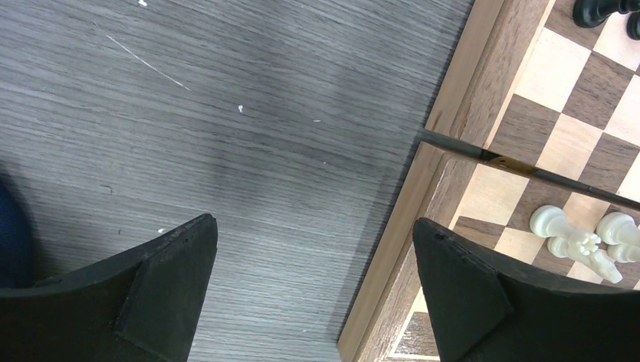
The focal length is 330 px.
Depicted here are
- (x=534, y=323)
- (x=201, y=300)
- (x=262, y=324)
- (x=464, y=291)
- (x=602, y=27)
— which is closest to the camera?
(x=534, y=323)

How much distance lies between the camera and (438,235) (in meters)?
0.117

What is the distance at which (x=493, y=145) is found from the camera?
15.7 cm

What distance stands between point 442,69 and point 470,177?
5.6 cm

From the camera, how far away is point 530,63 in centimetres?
14.7

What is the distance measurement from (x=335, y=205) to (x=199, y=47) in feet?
0.327

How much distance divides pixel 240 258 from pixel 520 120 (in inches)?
6.14

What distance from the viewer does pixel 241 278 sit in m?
0.181

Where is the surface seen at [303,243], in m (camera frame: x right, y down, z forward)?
(-0.009, 0.035, 0.182)

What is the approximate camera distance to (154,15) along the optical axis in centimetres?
13.4

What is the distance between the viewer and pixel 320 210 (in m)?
0.178

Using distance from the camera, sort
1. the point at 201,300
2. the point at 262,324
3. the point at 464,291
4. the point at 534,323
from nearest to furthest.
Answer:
the point at 534,323, the point at 464,291, the point at 201,300, the point at 262,324

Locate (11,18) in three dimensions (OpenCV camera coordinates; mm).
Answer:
(-117, -61, 125)

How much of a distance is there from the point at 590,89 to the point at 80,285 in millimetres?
212

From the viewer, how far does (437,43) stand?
0.162 metres

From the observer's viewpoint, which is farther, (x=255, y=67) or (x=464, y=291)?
(x=255, y=67)

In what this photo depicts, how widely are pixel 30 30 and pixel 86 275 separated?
11.0 cm

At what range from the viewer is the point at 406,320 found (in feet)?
0.594

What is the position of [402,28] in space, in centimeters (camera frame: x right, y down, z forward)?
(3.9, -7.2, 15.6)

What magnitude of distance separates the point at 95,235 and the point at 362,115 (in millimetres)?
142

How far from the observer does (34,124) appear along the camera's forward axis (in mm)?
137

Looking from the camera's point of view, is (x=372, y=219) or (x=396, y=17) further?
(x=372, y=219)

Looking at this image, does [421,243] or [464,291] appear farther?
[421,243]
